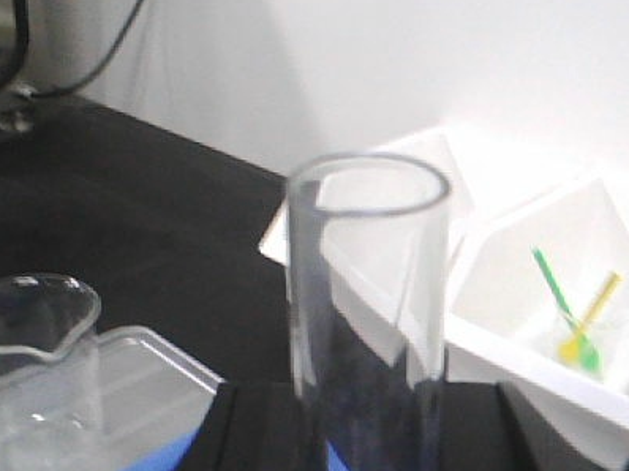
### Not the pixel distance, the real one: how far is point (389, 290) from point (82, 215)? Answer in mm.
Around 761 millimetres

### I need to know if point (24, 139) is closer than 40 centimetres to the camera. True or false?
False

